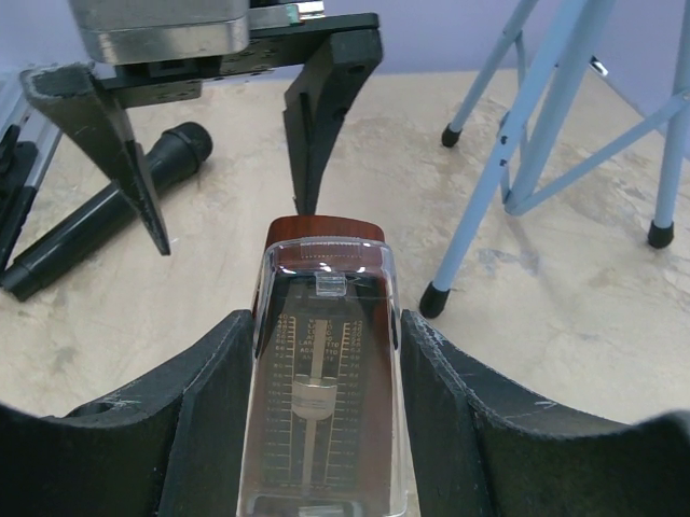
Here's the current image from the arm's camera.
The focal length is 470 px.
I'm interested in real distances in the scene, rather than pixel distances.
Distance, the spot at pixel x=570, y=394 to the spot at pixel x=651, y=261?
176 mm
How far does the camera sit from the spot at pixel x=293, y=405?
135 mm
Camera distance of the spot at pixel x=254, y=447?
135 mm
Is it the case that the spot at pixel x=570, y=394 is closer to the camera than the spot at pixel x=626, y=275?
yes
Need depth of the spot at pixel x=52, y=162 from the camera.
491 mm
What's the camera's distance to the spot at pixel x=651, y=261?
428 mm
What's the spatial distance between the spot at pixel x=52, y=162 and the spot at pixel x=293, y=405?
489 mm
